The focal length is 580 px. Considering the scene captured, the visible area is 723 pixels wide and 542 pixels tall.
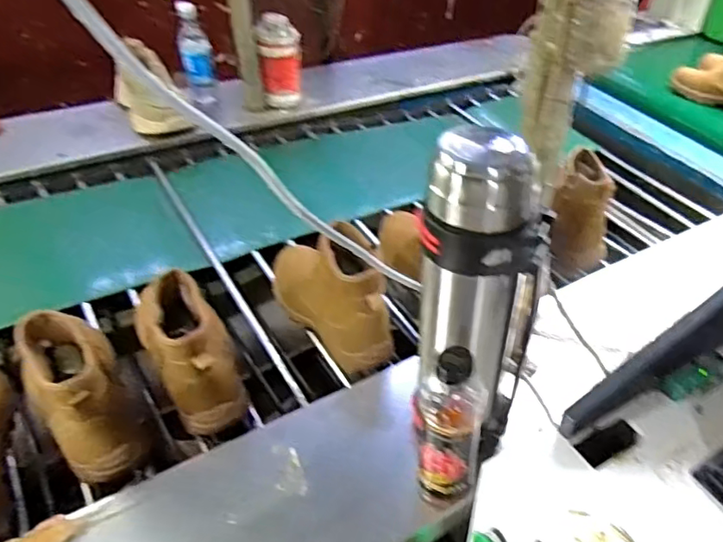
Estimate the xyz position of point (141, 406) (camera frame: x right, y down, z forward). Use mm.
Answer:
(-409, 268, 1195)

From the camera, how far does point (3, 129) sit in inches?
53.00

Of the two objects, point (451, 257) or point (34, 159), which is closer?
point (451, 257)

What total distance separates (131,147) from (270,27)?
0.39 meters

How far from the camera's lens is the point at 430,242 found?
1.855 ft

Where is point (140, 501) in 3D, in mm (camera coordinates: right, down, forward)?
(-248, 269, 706)

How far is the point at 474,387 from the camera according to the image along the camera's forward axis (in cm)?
59.1

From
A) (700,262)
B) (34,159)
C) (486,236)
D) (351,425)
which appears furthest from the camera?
(34,159)

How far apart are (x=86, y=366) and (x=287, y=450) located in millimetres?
240

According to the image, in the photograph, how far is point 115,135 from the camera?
134.5 centimetres

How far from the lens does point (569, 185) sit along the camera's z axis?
1.01 meters

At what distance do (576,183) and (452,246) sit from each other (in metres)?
0.54

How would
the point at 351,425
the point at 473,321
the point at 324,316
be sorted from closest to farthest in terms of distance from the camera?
the point at 473,321, the point at 351,425, the point at 324,316

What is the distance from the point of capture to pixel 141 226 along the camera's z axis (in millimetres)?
1245

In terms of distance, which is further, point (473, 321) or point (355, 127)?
point (355, 127)

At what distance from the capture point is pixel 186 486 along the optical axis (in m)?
0.72

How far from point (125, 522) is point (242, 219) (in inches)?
29.26

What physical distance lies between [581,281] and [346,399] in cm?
50.0

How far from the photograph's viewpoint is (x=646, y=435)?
0.57 metres

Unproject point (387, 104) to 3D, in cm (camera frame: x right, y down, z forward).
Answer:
(8.5, -42.5, 160.4)

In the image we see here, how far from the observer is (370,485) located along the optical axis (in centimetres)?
73.9

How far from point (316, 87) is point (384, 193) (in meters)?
0.45

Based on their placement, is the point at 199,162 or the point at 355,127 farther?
the point at 355,127
